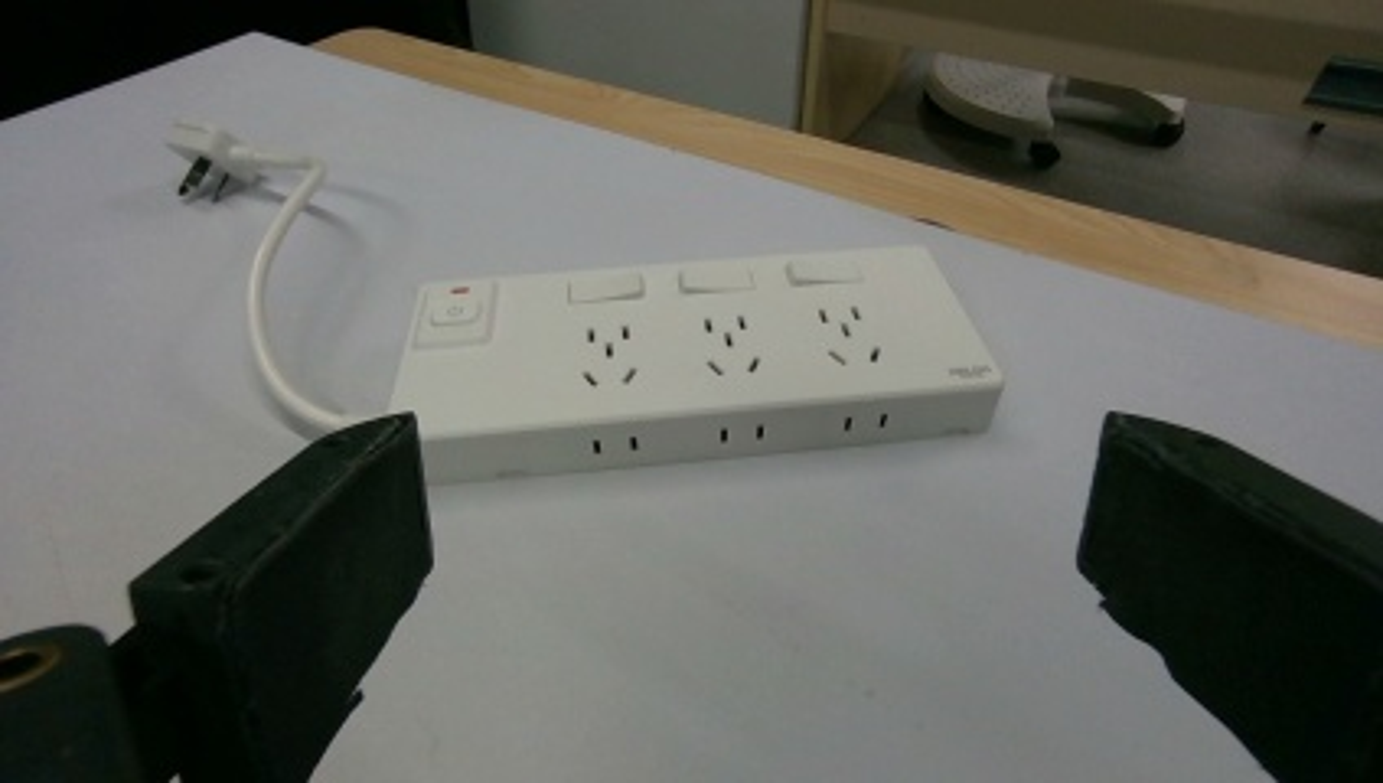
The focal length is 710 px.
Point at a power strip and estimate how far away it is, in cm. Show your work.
Position in the image: (729, 357)
Edge pixels: (397, 385), (979, 338)
Size in the image = sqrt((979 - 397)^2 + (385 - 338)^2) = 584 px
True size ≈ 20.9 cm
Distance = focal length * true size / size in the image = 710 * 20.9 / 584 = 25.4 cm
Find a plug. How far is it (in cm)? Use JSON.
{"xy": [213, 151], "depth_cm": 36.8}
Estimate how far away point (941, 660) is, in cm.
20.0
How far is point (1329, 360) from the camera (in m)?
0.283
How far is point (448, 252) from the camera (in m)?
0.347
